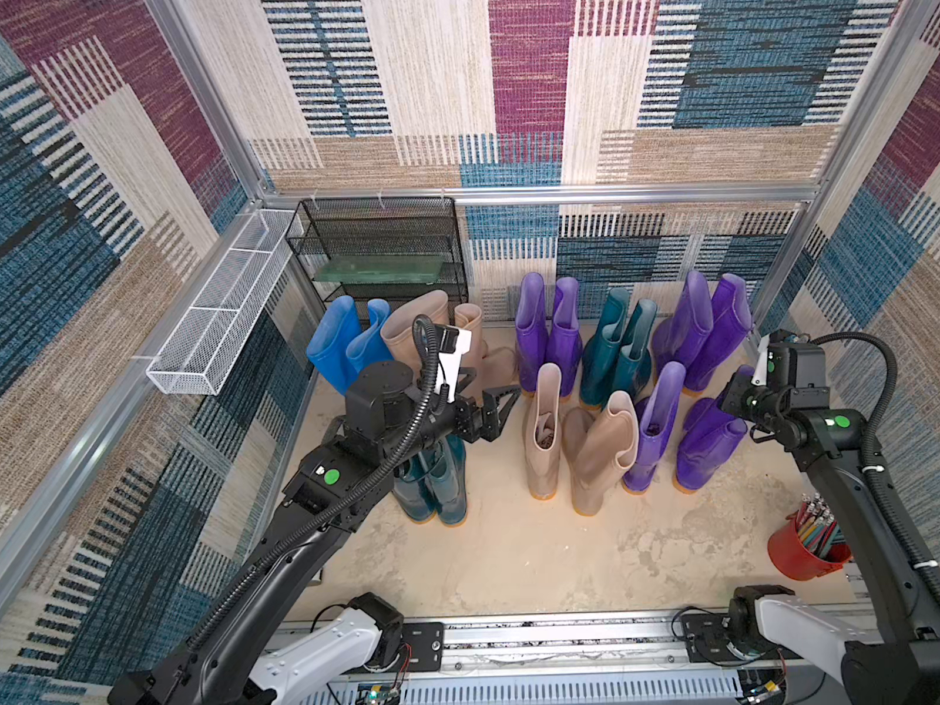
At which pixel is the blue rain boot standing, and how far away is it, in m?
(335, 332), 0.842 m
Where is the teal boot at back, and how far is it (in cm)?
(599, 352), 86.5 cm
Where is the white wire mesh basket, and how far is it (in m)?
(198, 355), 0.720 m
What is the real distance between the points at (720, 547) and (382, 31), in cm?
109.2
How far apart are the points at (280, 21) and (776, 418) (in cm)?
95.8
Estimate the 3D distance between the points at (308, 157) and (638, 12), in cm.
66.2
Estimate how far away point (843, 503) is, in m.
0.477
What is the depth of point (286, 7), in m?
0.710
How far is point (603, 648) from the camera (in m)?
0.756
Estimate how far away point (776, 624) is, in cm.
61.3
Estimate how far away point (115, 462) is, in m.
0.618
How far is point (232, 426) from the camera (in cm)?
86.3
